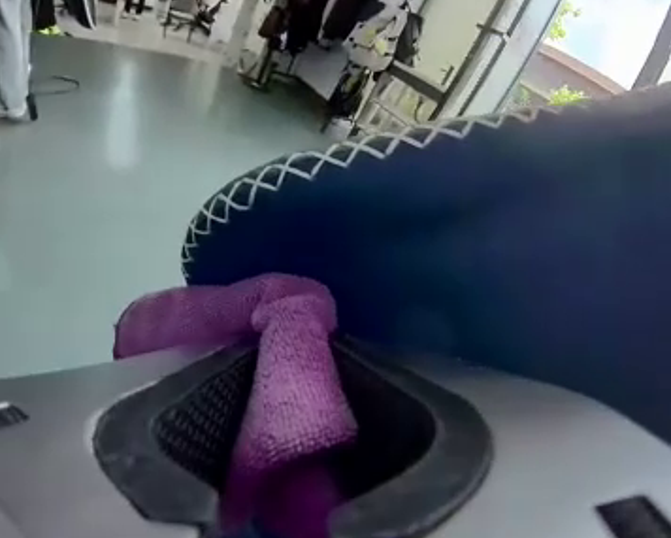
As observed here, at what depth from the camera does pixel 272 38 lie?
1892 mm

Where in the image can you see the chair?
(577, 282)

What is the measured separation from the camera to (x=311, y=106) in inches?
100.28

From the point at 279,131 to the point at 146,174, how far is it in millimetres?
1127

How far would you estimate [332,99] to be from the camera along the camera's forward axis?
2133 mm

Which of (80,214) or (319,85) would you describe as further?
(319,85)

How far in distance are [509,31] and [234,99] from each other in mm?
2011

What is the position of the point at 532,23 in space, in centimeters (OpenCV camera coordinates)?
(136.9, -146.1, 124.1)

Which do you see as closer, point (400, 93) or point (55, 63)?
point (55, 63)

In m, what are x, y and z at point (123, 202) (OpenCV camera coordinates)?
(-0.759, -0.202, 0.837)

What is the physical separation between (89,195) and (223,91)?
172.1cm

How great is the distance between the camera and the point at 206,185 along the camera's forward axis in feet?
3.661

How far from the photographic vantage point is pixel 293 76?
2674mm

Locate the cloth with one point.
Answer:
(283, 374)

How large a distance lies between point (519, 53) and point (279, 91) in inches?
88.02

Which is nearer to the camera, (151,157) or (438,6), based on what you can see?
(151,157)

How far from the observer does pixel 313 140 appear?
6.480 feet

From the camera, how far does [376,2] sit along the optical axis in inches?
64.73

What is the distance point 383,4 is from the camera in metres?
1.617
